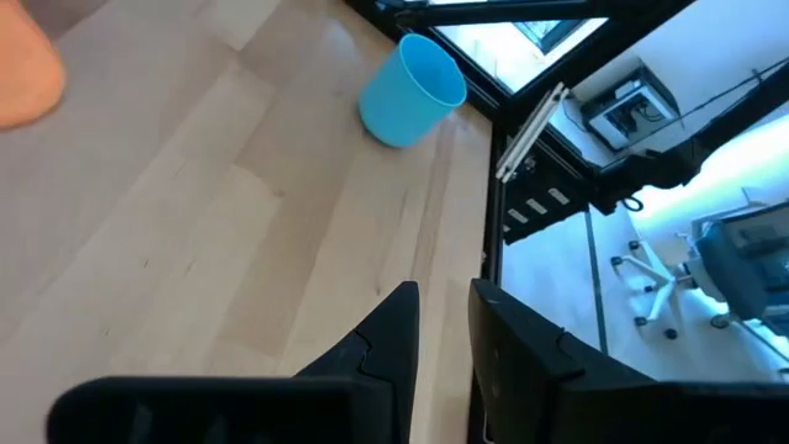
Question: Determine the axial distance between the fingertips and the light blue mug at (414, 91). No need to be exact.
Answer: Measured along the approach axis, the fingertips are short of the light blue mug at (414, 91) by 0.29 metres.

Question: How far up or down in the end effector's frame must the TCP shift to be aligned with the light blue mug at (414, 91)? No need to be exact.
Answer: The up/down move of the end effector in its own frame that lines it up with the light blue mug at (414, 91) is 0.05 metres up.

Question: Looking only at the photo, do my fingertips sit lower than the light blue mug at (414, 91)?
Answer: Yep.

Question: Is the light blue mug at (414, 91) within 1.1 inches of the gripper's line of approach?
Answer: Nope.

